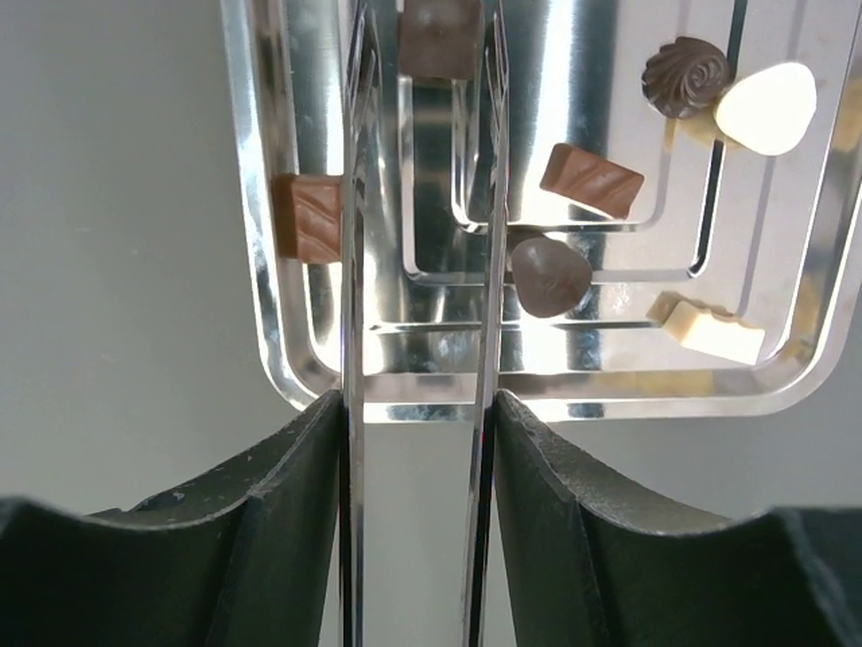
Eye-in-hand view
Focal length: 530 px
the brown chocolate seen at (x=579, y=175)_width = 0.7 in.
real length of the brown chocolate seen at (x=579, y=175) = 1.4 in.
